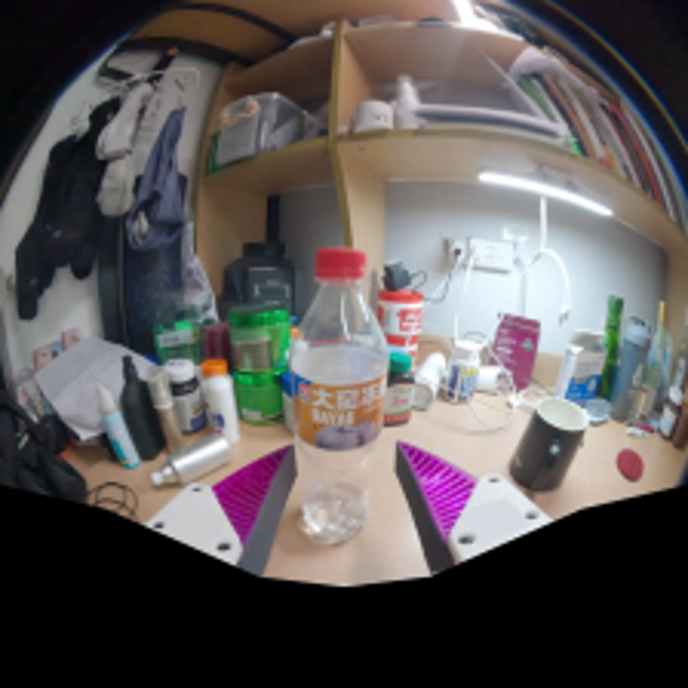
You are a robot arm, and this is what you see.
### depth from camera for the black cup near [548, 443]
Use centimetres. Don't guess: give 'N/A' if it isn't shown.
22.7 centimetres.

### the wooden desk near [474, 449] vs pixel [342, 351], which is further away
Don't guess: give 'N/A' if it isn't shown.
The wooden desk near [474, 449].

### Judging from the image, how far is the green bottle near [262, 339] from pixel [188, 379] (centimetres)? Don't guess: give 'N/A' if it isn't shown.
12.7 centimetres.

